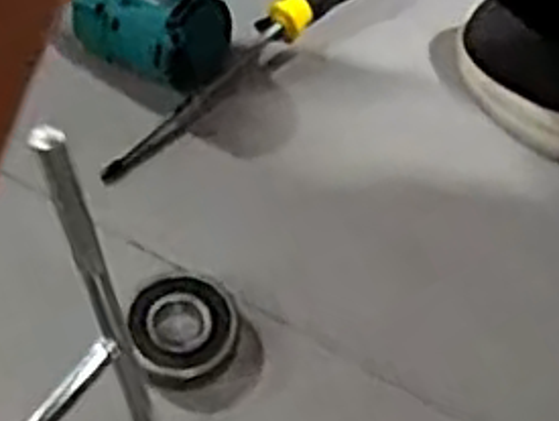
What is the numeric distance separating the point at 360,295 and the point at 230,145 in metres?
0.12

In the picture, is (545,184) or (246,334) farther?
(545,184)

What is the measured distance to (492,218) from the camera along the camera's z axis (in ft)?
2.18

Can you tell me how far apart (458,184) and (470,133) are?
0.04 meters

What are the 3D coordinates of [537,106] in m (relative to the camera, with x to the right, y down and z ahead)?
(0.144, -0.058, 0.679)

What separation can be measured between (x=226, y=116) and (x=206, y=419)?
0.19 metres

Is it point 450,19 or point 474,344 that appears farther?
point 450,19

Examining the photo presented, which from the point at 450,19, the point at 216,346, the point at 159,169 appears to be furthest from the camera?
the point at 450,19

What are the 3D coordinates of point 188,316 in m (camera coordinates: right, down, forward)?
(-0.047, 0.055, 0.618)

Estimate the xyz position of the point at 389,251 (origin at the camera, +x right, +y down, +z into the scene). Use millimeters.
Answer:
(59, 22, 652)

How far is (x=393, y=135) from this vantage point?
69.3 cm

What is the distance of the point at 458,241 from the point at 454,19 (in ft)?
0.50

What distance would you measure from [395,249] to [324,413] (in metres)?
0.10

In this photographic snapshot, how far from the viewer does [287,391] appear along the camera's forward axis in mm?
603

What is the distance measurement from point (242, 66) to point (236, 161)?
6.6 centimetres

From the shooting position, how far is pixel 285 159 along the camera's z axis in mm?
675

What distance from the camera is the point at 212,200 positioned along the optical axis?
2.156 ft

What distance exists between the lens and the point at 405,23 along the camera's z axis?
2.393ft

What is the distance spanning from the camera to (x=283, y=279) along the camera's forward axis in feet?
2.09

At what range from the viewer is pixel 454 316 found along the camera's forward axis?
63.5 centimetres

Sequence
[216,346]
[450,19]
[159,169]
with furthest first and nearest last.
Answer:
1. [450,19]
2. [159,169]
3. [216,346]

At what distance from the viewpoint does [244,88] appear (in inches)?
27.54

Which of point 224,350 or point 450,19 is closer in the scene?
point 224,350
